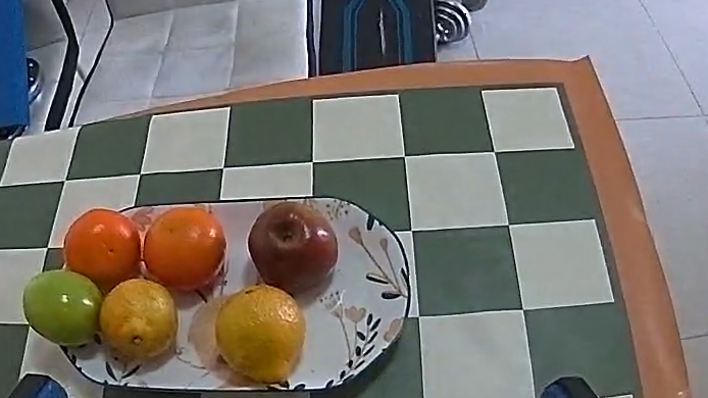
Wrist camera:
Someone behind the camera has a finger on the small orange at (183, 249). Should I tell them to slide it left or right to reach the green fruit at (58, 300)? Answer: Left.
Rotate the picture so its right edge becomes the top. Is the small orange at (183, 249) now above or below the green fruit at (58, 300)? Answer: Above.
